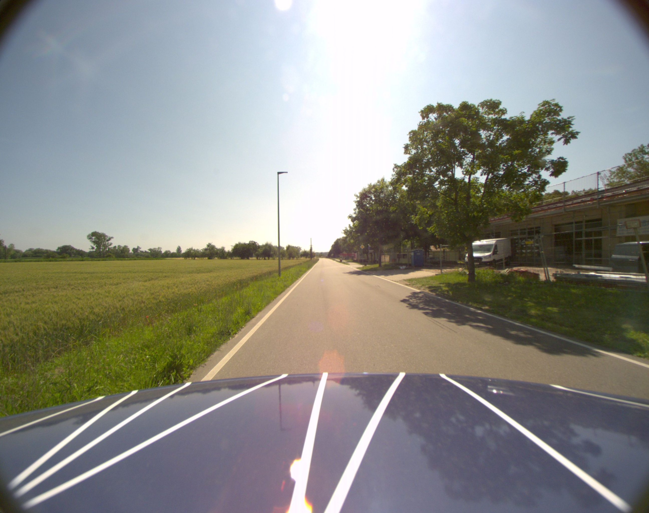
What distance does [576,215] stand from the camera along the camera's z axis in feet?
58.9

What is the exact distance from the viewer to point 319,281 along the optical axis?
1569 centimetres

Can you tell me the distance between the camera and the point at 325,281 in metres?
15.6

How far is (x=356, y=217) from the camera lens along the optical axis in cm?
2502

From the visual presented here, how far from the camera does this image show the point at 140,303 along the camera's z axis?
6197 millimetres

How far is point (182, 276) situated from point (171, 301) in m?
10.8

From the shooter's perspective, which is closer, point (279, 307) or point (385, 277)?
point (279, 307)

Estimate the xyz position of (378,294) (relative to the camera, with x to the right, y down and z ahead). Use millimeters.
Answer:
(2304, 1577, 10017)

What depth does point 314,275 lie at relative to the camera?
21.0 metres

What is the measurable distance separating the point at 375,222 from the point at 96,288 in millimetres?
21968

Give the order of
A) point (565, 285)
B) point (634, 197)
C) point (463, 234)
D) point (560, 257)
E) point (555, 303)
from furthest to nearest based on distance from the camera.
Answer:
point (560, 257), point (634, 197), point (463, 234), point (565, 285), point (555, 303)

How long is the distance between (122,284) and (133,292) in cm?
474

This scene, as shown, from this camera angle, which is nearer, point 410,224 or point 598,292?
point 598,292

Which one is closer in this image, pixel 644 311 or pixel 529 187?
pixel 644 311

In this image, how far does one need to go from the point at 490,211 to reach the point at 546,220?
1550cm

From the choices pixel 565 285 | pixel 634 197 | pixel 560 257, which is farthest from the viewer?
pixel 560 257

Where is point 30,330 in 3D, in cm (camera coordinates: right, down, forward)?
(-523, 126, 404)

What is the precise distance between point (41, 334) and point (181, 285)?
237 inches

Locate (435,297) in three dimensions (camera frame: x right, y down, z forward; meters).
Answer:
(4.63, 1.62, 9.67)

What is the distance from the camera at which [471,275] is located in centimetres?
1066

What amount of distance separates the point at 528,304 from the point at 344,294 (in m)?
6.27

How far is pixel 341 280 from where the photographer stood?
15796 millimetres

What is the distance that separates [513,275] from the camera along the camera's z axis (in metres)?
9.87
